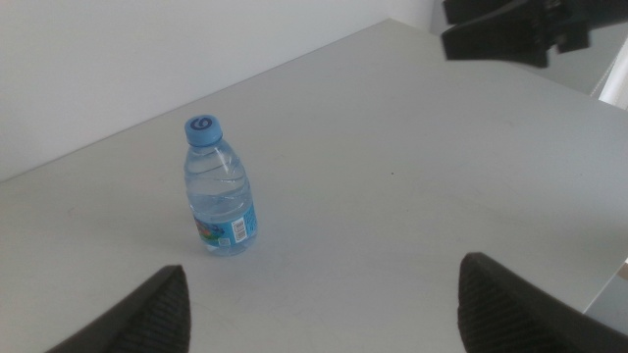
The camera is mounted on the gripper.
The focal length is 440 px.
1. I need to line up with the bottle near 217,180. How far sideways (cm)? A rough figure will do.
left: 10 centimetres
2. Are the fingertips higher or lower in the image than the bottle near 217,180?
lower
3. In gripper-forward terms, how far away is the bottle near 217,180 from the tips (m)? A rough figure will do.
0.29 metres
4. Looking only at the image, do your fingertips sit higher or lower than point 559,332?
higher
